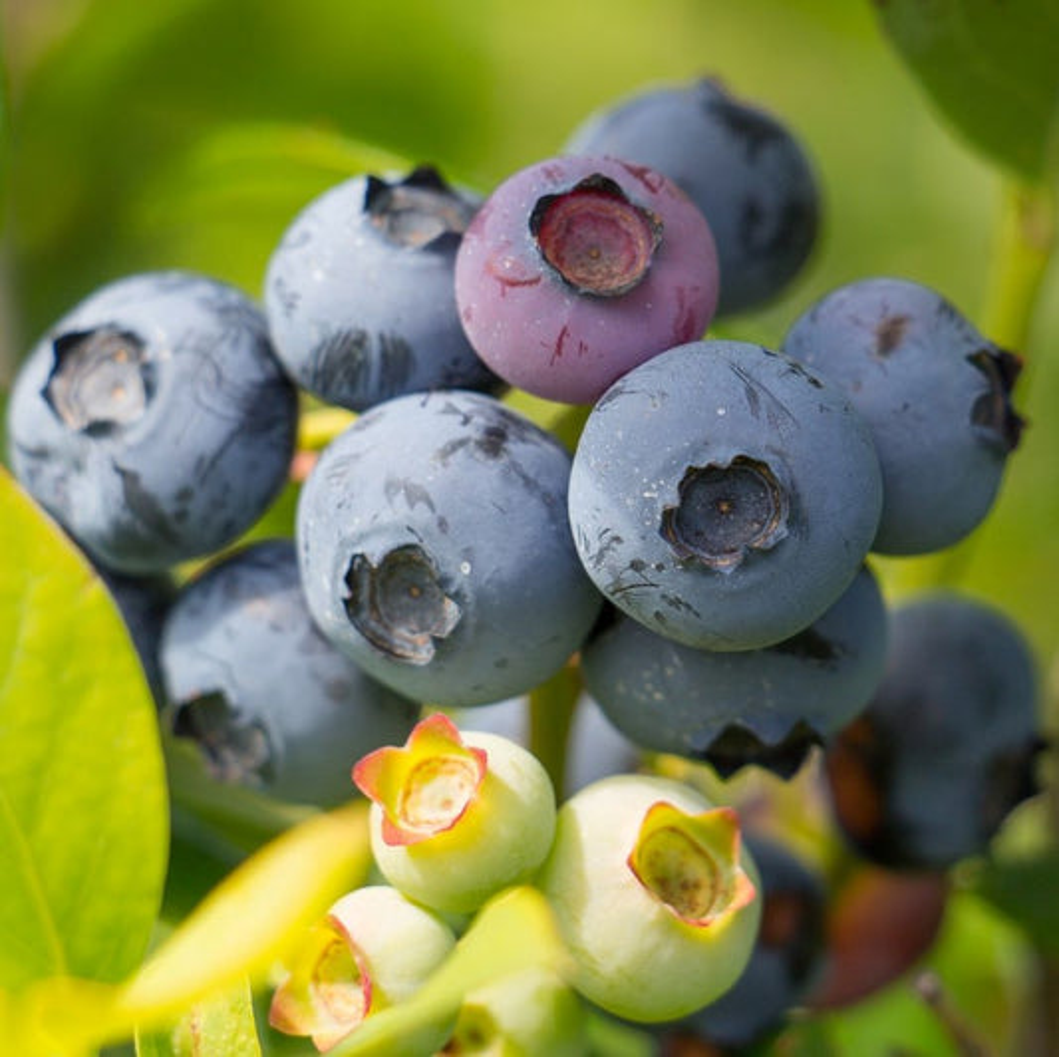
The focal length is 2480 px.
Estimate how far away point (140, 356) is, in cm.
14.4
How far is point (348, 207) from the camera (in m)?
0.142
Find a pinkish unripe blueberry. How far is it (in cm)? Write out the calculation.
Location: (583, 275)
Endpoints: (461, 320), (708, 227)
Apparent size = sqrt((708 - 461)**2 + (320 - 227)**2) = 264 px
Actual size ~ 1.4 cm
Depth = focal length * actual size / apparent size = 2480 * 1.4 / 264 = 13.2 cm
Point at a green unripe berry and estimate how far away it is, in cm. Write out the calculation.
Location: (650, 897)
Endpoints: (618, 775), (682, 1016)
Apparent size = sqrt((682 - 618)**2 + (1016 - 775)**2) = 249 px
Actual size ~ 1.3 cm
Depth = focal length * actual size / apparent size = 2480 * 1.3 / 249 = 12.9 cm
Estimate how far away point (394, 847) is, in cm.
12.4
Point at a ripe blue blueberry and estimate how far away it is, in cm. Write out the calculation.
Location: (446, 547)
Endpoints: (382, 404), (513, 694)
Apparent size = sqrt((513 - 382)**2 + (694 - 404)**2) = 318 px
Actual size ~ 1.7 cm
Depth = focal length * actual size / apparent size = 2480 * 1.7 / 318 = 13.3 cm
